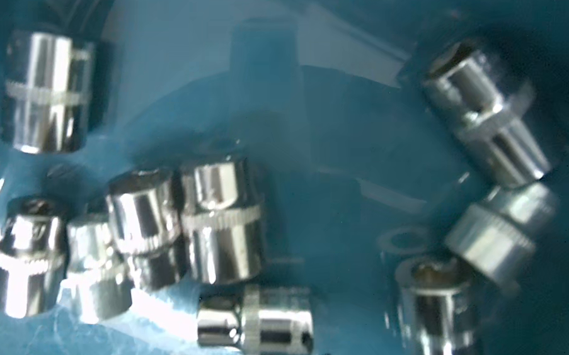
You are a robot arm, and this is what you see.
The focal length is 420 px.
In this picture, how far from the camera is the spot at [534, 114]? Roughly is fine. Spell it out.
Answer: ten centimetres
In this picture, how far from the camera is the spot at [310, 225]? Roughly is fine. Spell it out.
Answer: twelve centimetres
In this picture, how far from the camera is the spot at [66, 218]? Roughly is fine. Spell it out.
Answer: eleven centimetres
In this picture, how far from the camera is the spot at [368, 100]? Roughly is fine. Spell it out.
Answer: eleven centimetres
